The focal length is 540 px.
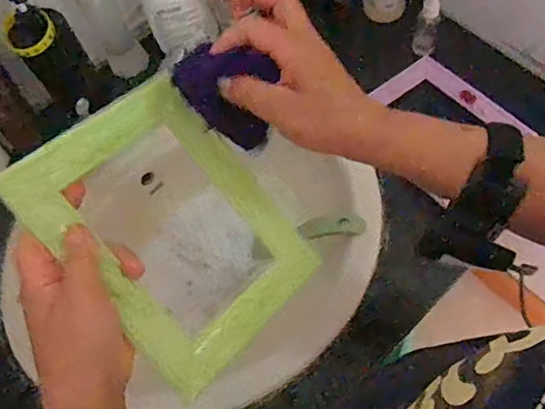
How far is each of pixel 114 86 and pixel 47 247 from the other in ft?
1.639

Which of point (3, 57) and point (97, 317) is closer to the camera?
point (97, 317)

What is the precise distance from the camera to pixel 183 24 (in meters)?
0.771

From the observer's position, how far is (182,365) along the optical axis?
1.296 ft

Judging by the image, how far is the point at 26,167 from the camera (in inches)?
14.77

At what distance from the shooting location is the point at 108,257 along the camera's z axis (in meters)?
0.390

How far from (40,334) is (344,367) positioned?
1.171 ft

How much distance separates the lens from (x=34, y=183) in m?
0.378

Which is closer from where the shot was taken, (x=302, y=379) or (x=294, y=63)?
(x=294, y=63)

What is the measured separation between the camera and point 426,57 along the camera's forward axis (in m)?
0.764

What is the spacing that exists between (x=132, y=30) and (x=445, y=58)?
0.458m

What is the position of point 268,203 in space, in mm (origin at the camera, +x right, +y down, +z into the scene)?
(-3, -1, 454)

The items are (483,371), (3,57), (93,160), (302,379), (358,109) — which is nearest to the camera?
(483,371)

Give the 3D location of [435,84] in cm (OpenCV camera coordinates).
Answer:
(23.0, -17.0, 73.9)

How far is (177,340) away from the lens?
15.74 inches

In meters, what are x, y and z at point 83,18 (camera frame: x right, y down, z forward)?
(-0.254, -0.252, 0.747)

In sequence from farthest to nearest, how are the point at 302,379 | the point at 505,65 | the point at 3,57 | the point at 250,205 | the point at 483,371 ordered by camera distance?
the point at 505,65, the point at 3,57, the point at 302,379, the point at 250,205, the point at 483,371

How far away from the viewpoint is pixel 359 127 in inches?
14.11

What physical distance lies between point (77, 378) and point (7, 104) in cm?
49.5

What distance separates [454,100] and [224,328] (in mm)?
474

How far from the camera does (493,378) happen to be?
234mm

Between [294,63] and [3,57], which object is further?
[3,57]

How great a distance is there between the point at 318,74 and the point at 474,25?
20.05 inches
